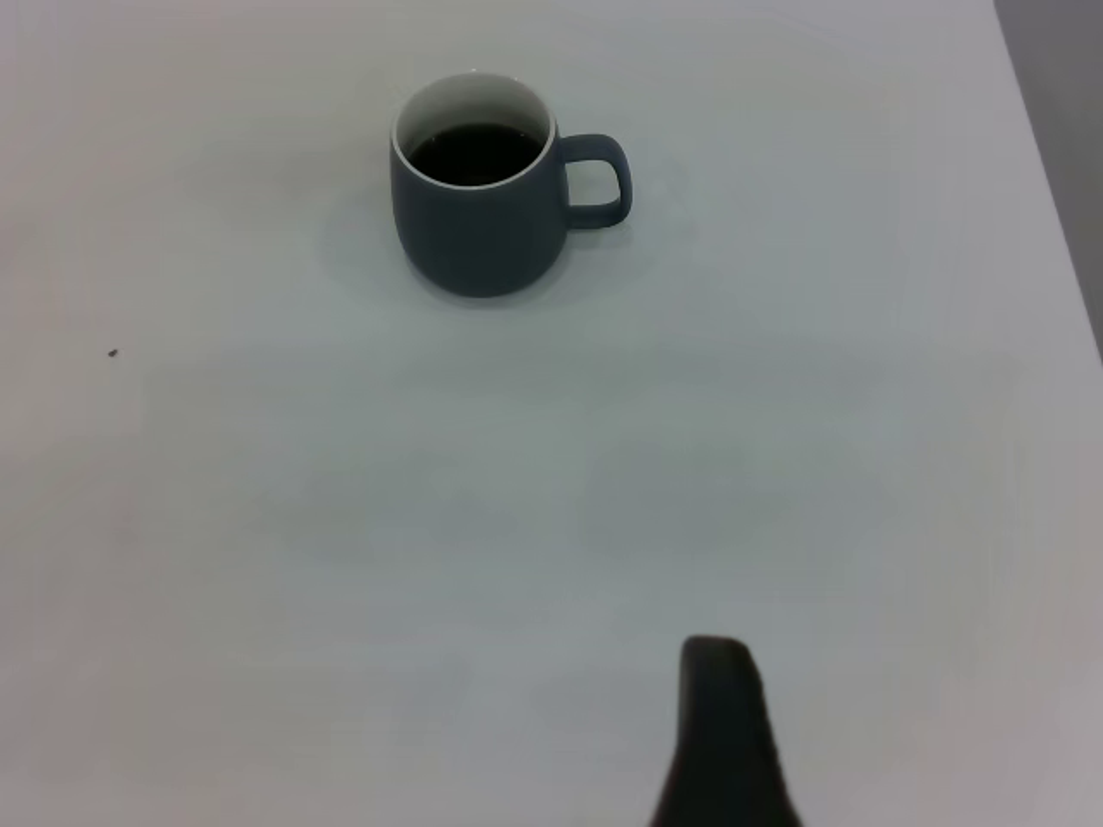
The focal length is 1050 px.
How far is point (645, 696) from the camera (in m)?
0.473
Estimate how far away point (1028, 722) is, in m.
0.469
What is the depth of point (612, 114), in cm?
65.4
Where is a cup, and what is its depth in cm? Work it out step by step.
Pixel: (478, 216)
Edge pixels: (432, 84), (555, 261)
Size in pixels = √((555 − 432)² + (261 − 84)²) = 216 px
Physical size ≈ 11.3 cm
Distance from the camera = focal length × physical size ÷ size in pixels = 1050 × 11.3 ÷ 216 = 54.9 cm
